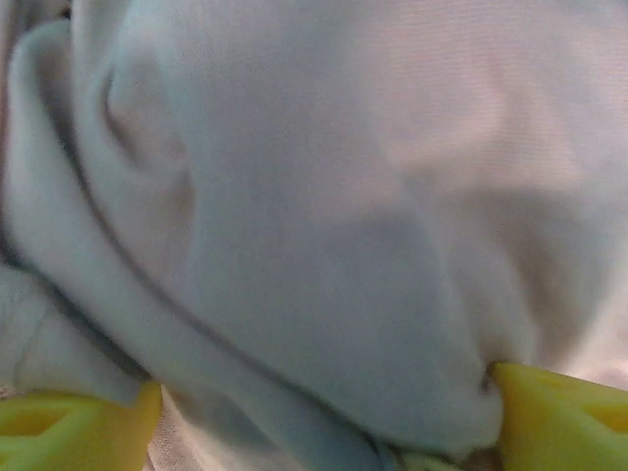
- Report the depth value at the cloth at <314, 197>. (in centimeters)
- Approximately 7.3 centimeters.
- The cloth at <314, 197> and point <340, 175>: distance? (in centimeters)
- Approximately 0.7 centimeters.
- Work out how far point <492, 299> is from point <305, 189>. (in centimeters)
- Approximately 4.5 centimeters.
